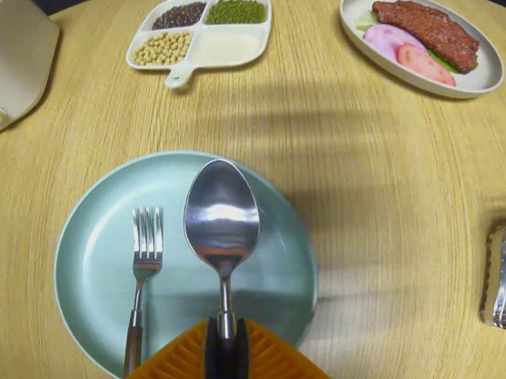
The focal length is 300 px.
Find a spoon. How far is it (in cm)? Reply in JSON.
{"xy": [223, 219], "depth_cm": 15.9}
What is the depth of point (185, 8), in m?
0.313
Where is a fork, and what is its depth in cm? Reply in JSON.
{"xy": [145, 214], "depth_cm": 24.0}
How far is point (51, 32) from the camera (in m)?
0.336
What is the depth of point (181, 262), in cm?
22.7
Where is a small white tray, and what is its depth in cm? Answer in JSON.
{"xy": [254, 30], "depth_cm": 27.6}
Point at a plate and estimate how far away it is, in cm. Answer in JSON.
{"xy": [275, 278], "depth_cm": 20.8}
